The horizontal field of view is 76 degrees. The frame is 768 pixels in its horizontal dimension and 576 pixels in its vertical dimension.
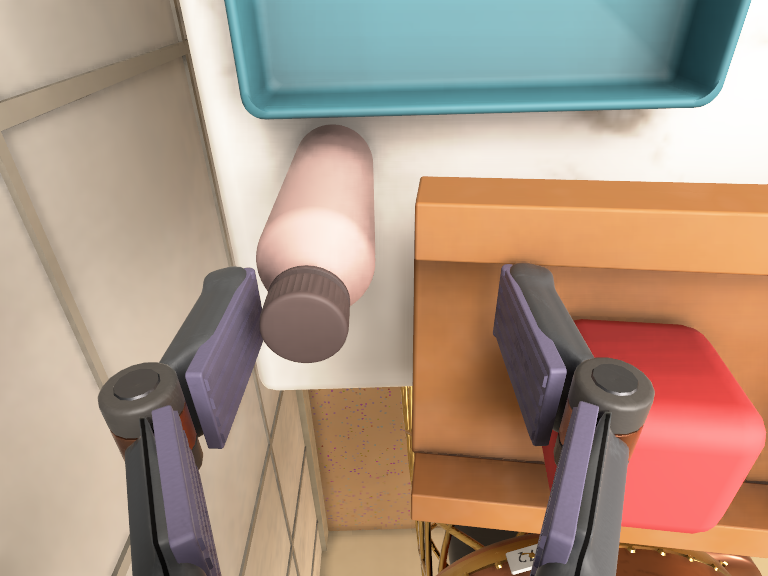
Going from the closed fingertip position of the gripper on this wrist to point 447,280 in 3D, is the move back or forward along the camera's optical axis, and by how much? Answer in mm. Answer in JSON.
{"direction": "forward", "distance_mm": 35}

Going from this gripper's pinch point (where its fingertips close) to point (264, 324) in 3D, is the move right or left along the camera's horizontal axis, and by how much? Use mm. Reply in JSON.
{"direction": "left", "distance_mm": 27}

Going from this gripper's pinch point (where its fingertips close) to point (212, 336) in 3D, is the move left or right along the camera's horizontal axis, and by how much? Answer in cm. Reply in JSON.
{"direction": "left", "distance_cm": 3.8}

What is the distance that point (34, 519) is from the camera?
0.360 m

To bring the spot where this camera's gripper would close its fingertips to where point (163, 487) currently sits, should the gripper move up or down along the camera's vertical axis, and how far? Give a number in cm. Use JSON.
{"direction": "down", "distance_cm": 2.4}

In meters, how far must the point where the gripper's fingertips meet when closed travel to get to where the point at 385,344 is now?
0.155

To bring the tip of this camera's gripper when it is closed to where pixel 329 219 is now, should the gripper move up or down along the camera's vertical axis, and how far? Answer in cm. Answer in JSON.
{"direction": "up", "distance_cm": 2.8}

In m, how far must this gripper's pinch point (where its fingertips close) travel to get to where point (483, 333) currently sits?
0.060

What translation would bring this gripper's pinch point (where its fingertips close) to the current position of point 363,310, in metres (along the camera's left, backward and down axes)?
(0.010, -0.139, 0.004)

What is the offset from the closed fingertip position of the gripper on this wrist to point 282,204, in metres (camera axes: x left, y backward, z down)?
(0.029, -0.012, -0.034)

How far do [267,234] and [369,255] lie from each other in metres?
0.030

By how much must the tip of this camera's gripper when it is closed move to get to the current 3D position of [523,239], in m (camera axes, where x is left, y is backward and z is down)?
(-0.040, 0.003, -0.022)

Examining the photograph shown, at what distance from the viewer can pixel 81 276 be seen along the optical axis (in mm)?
425

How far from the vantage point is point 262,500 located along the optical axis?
1.019m

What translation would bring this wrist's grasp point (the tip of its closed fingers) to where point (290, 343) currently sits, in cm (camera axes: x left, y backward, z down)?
(2.2, 1.5, 0.5)

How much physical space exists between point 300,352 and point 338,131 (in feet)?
0.390

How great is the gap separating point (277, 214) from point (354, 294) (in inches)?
1.28

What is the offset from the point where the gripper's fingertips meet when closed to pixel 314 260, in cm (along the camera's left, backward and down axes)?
(1.7, 0.5, -1.6)

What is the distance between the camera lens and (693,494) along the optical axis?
138mm

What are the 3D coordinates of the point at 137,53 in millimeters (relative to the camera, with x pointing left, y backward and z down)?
(271, -537, -258)
